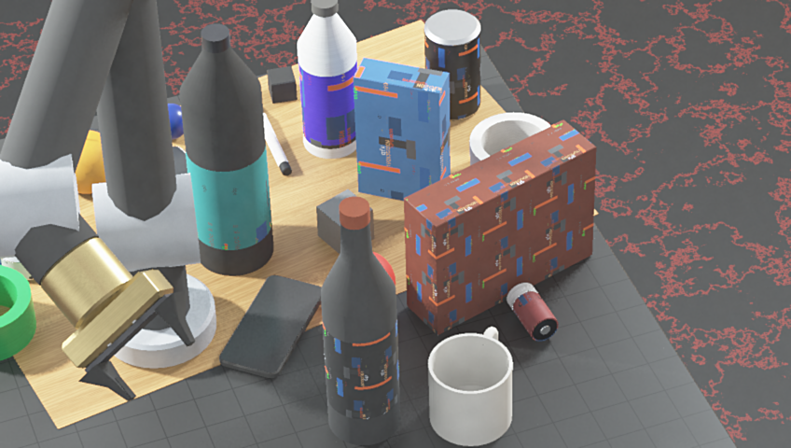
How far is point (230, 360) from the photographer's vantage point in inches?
107.66

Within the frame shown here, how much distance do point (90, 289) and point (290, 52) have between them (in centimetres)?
205.5

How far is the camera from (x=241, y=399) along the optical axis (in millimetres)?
2705

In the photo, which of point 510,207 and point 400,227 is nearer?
point 510,207

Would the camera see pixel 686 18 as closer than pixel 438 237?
No

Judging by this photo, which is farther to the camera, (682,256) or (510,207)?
(682,256)

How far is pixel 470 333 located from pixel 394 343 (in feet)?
0.364

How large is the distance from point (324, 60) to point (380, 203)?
0.587 feet

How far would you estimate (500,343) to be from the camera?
2.646 m

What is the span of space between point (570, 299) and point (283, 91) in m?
0.479

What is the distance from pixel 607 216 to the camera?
408.2cm

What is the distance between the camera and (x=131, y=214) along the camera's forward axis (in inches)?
103.47

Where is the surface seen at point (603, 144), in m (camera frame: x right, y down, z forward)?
(0.344, -0.132, 4.213)

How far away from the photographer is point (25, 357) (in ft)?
9.045

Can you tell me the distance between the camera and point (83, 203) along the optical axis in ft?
9.647

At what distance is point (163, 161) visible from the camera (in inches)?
102.56

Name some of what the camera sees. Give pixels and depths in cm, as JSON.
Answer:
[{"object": "marker", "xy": [276, 148], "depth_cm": 298.5}, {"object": "box", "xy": [499, 226], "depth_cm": 272.3}]

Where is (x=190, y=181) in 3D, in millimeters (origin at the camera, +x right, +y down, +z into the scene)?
(-214, -44, 2656)
